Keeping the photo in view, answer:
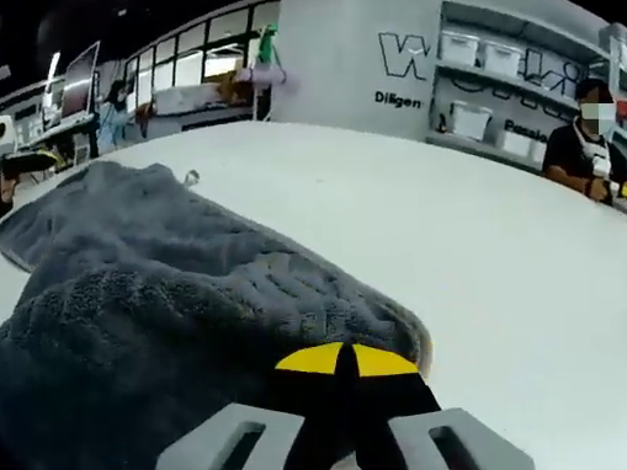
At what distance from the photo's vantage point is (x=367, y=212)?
26.7 centimetres

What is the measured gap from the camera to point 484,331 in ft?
0.408

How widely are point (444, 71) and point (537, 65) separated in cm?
97.6

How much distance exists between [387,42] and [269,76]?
1.179 metres

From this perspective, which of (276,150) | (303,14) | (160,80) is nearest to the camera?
(276,150)

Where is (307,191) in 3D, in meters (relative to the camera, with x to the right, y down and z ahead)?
(-0.008, -0.052, 0.311)

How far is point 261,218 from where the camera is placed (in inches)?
9.57

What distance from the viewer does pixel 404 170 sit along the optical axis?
428 millimetres

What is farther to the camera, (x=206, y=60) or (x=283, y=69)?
(x=206, y=60)

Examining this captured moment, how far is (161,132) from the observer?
203.8 centimetres

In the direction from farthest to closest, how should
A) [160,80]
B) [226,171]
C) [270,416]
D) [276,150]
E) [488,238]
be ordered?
[160,80] → [276,150] → [226,171] → [488,238] → [270,416]

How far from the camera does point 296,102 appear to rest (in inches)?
99.01

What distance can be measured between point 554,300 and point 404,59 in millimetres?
2569

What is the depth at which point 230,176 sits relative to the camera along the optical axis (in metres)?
0.356

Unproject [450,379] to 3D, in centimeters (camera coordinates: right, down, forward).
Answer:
(6.5, 7.2, 10.1)

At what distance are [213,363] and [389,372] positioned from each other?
8.0cm

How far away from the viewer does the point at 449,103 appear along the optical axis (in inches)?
75.93

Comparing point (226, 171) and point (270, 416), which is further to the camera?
point (226, 171)

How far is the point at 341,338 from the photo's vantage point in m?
0.117

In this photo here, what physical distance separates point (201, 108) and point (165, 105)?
0.366 meters

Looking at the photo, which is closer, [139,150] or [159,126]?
[139,150]

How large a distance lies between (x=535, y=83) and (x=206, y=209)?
2.105 metres

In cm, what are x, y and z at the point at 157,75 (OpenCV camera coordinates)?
(-362.3, -346.3, 423.5)
